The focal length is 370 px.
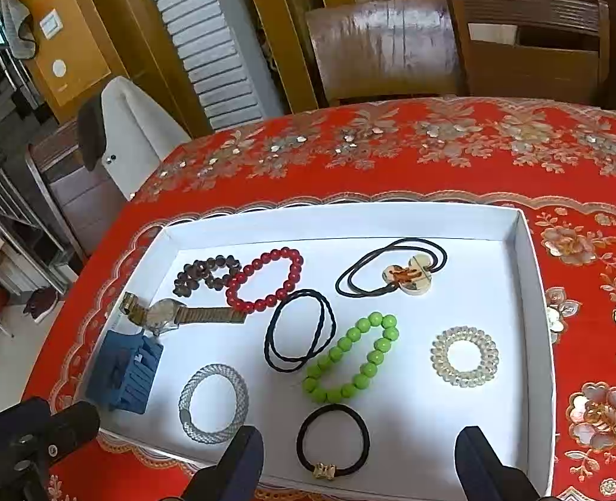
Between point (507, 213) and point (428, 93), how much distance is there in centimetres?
72.9

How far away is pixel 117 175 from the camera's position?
2.853ft

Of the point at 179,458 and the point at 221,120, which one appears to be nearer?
the point at 179,458

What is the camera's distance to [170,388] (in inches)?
10.11

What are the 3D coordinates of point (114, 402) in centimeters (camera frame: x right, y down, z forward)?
(-15.3, 10.6, 23.8)

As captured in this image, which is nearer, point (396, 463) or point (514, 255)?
point (396, 463)

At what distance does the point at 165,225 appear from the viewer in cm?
44.3

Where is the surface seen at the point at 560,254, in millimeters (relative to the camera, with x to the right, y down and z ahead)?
(198, -8, 245)

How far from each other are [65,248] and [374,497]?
7.882 feet

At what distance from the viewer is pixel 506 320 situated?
0.712 ft

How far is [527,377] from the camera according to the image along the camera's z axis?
185 millimetres

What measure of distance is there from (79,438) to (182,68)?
1.13m

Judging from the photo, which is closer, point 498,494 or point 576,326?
point 498,494

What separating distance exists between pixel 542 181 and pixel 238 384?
33.6cm

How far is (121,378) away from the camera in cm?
25.1

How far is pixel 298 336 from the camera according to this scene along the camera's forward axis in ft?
0.84

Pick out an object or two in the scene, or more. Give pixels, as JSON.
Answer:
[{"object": "green bead bracelet", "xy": [353, 357]}]

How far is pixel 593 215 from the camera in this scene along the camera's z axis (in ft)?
0.87
